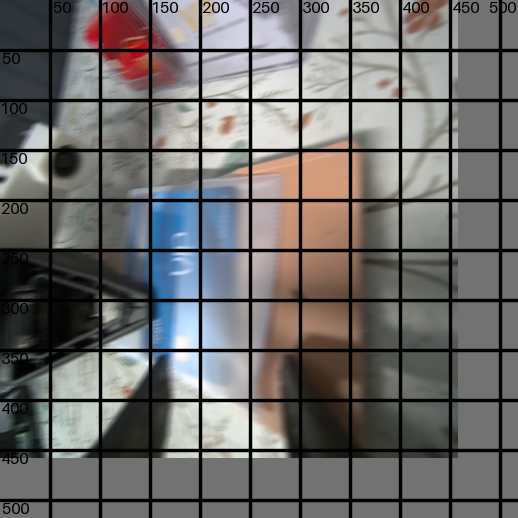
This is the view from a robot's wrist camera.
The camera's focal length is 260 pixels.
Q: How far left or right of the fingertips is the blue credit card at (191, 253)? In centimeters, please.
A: left: 1.6 centimeters
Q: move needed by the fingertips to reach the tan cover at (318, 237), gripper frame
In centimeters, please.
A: right: 3.5 centimeters, up: 4.0 centimeters, forward: 2.1 centimeters
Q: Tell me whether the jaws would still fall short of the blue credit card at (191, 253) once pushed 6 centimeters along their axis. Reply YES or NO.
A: NO
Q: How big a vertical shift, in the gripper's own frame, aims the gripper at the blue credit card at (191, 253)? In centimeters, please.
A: up: 1.7 centimeters
